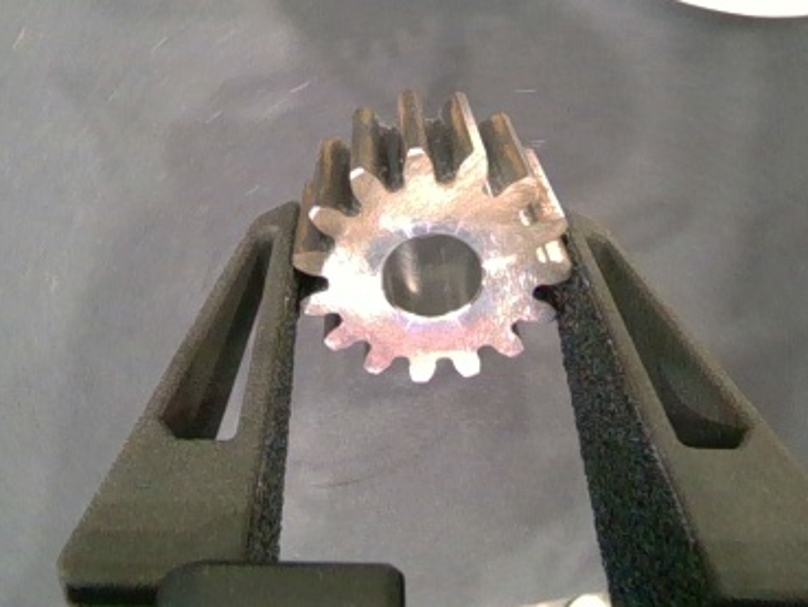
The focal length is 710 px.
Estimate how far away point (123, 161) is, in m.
0.192
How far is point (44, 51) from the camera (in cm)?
17.7
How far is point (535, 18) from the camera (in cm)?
18.1
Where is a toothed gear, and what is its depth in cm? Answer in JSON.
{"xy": [434, 178], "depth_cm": 9.9}
